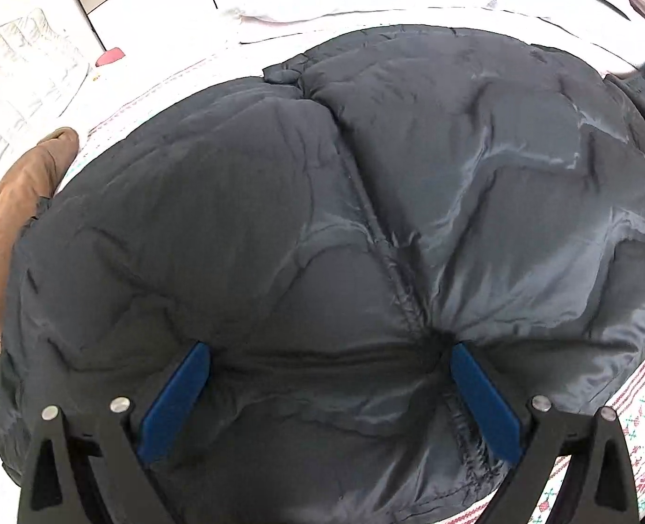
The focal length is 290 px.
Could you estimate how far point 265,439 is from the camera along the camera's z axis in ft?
0.316

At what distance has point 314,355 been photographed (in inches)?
4.28

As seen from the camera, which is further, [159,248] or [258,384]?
[159,248]

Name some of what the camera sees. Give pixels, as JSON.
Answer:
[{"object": "dark puffer jacket", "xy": [339, 230]}]

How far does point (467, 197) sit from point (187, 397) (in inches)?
5.61

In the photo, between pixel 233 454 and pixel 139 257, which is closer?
pixel 233 454

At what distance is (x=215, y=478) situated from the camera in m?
0.084

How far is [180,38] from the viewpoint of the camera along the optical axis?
0.652 meters

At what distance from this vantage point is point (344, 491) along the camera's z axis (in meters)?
0.083

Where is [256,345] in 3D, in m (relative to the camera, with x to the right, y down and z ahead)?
(-0.027, 0.034, 0.113)

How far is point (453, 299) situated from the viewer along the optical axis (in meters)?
0.108

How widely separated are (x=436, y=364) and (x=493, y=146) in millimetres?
113

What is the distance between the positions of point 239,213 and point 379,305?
0.245 ft

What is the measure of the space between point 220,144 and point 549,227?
17.1 centimetres

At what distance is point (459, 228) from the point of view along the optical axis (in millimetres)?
114

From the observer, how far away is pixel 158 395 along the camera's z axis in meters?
0.073

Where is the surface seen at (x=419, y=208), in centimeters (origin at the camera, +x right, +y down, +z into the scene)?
(4.2, -2.3, 11.7)

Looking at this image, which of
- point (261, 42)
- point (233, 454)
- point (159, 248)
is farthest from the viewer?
point (261, 42)
